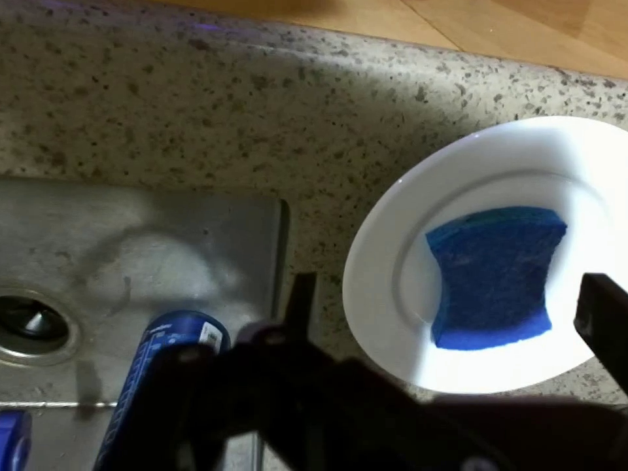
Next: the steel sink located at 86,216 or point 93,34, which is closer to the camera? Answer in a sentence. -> The closer one is point 93,34.
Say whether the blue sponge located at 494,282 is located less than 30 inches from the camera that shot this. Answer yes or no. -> yes
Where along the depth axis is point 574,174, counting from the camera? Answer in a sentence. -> It's roughly 10.7 inches from the lens.
